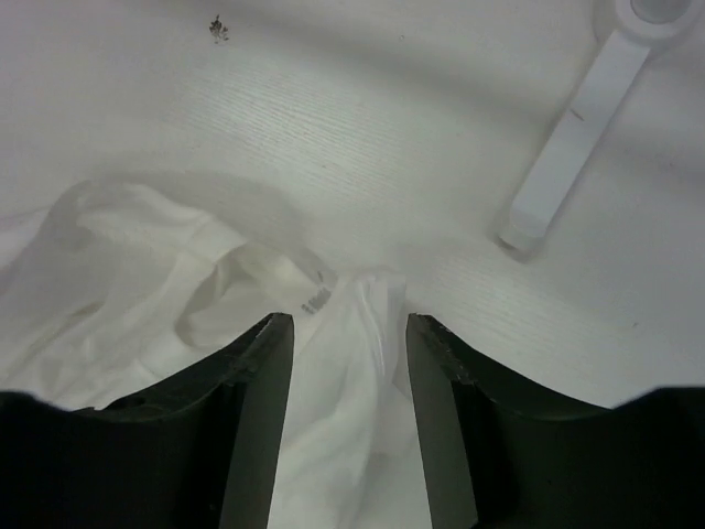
**How far into the scene is the surface at (567, 285), counting from the camera (cm)?**
30.9 cm

**I'd like to know which is nearer the camera: the surface at (338, 334) or the surface at (579, 81).**
The surface at (338, 334)

**quick q: the surface at (701, 310) under 10 cm from the cam? (Y/N)**
N

